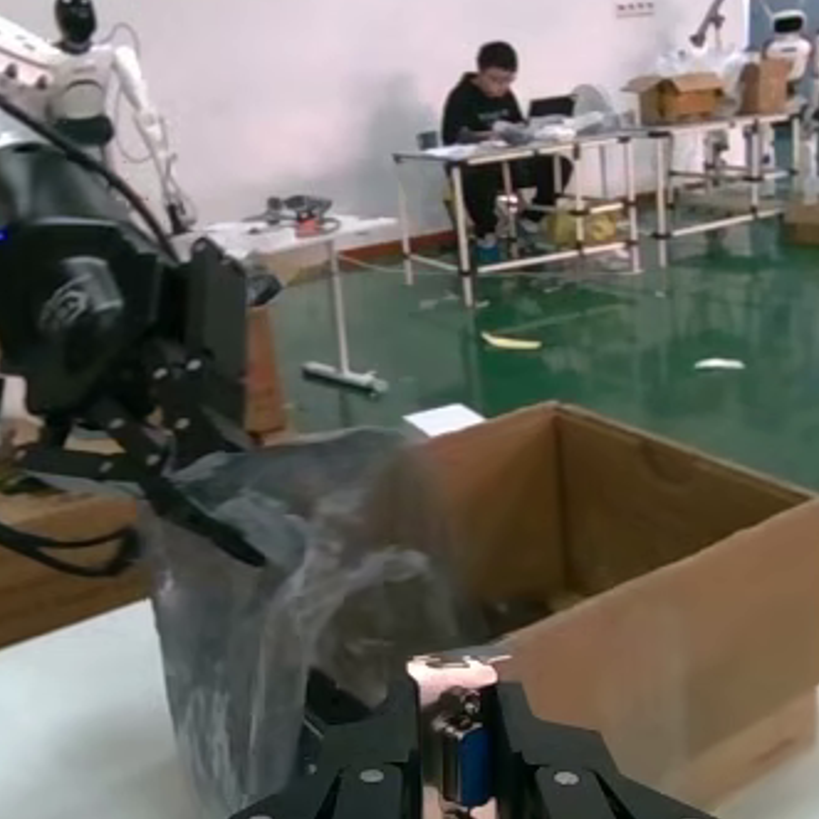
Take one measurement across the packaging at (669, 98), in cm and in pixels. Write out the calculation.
Actual size ≈ 38.9 cm
Opposite edges: (640, 101), (722, 93)
Size in the image = √((722 − 640)² + (101 − 93)²) = 82 px
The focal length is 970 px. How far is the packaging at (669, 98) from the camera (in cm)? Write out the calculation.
Depth = focal length × actual size ÷ size in the image = 970 × 38.9 ÷ 82 = 460.2 cm
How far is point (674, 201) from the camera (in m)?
5.646
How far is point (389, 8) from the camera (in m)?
5.152
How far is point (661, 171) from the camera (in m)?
5.107
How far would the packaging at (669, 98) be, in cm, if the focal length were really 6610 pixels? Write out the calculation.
Depth = focal length × actual size ÷ size in the image = 6610 × 38.9 ÷ 82 = 3135.7 cm
